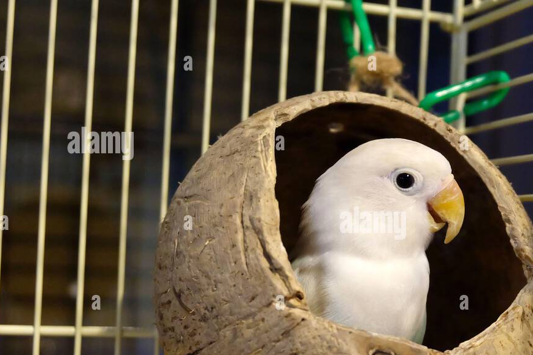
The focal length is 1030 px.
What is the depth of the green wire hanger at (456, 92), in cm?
33.7
